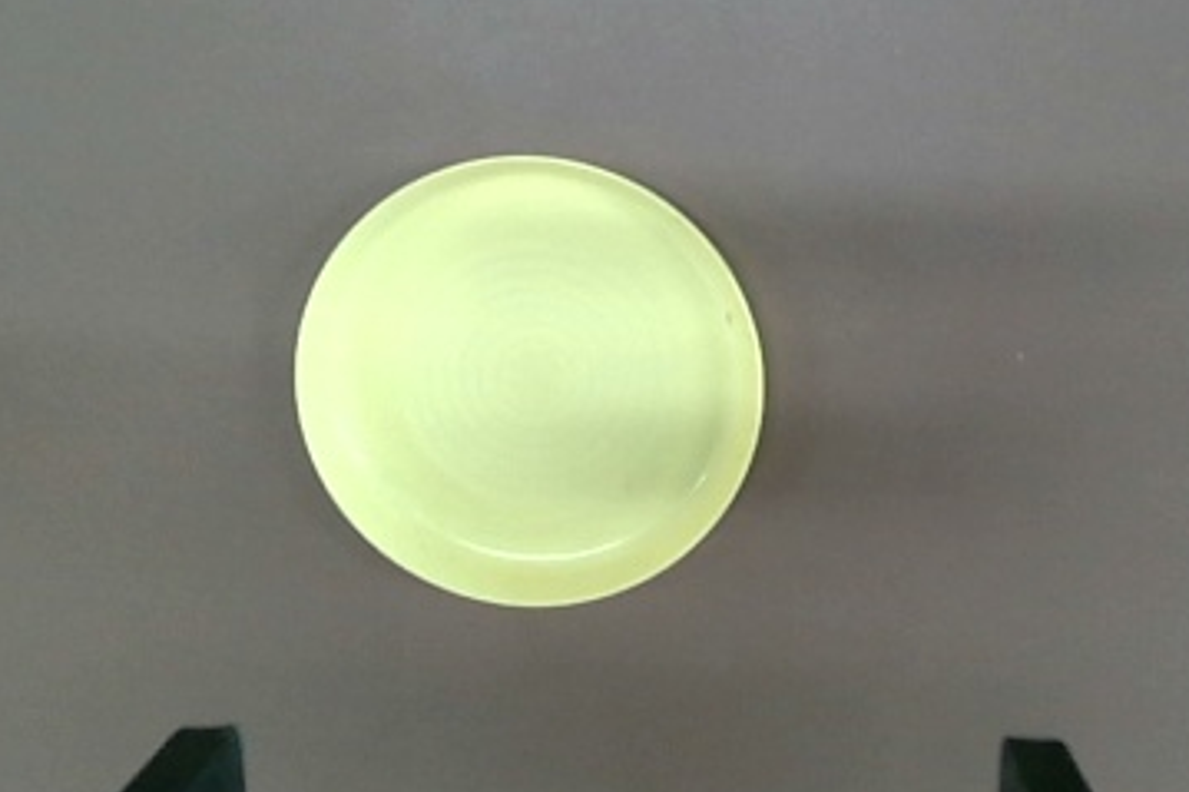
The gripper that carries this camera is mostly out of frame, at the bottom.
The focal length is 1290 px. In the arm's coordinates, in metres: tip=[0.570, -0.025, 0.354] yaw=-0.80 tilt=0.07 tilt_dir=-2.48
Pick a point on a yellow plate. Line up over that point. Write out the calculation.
Yellow plate: pixel (531, 379)
Where the gripper would land: (687, 281)
Offset right in the image ≈ -0.064 m
Offset up in the image ≈ -0.041 m
Image right, in the arm's axes = (cos(yaw), sin(yaw)) = (cos(-0.80), sin(-0.80)) = (0.697, -0.717)
Image up, in the arm's axes = (-sin(yaw), cos(yaw)) = (0.717, 0.697)
Move = offset right * image right + offset up * image up = -0.064 * (0.697, -0.717) + (-0.041) * (0.717, 0.697) = (-0.074, 0.017) m
Goal = tip + move = (0.570, -0.025) + (-0.074, 0.017) = (0.496, -0.008) m
Length of the move = sqrt((-0.074)^2 + 0.017^2) = 0.076 m
Lined up already (within 0.02 m)? 0.076 >= 0.02, so no
